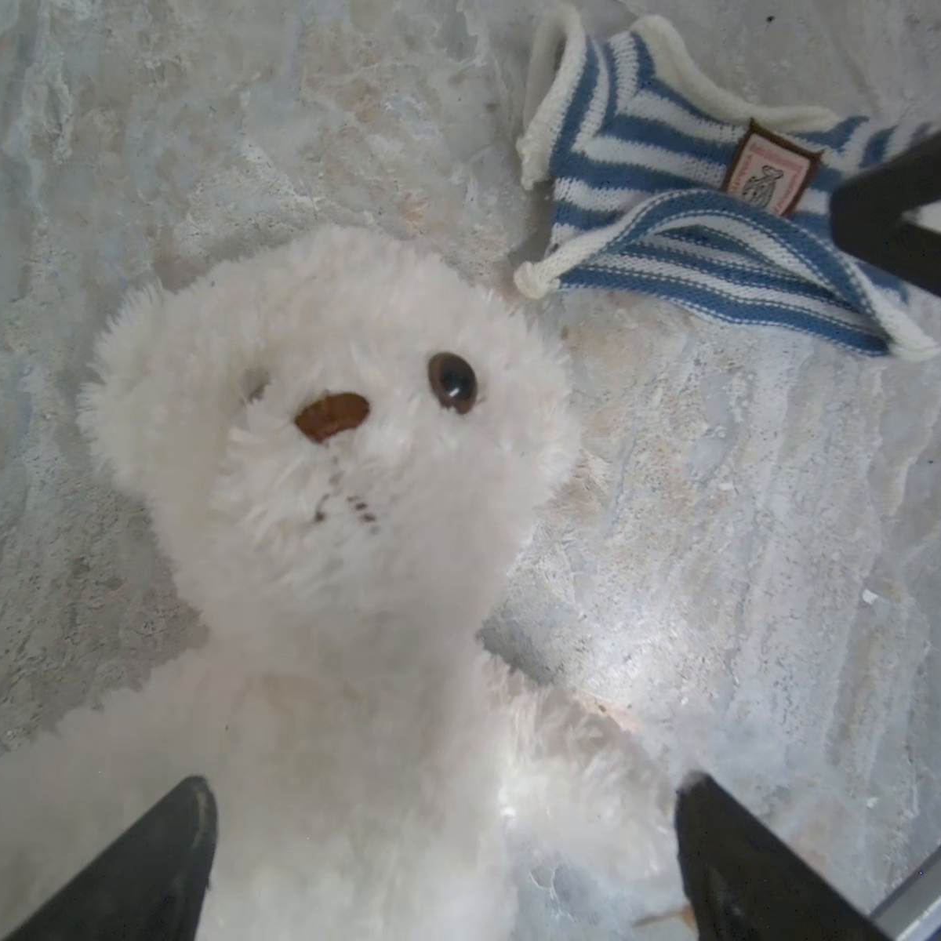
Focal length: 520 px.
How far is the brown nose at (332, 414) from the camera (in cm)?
11.4
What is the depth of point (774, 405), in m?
0.232
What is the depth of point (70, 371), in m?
0.199
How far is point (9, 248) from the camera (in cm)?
19.8
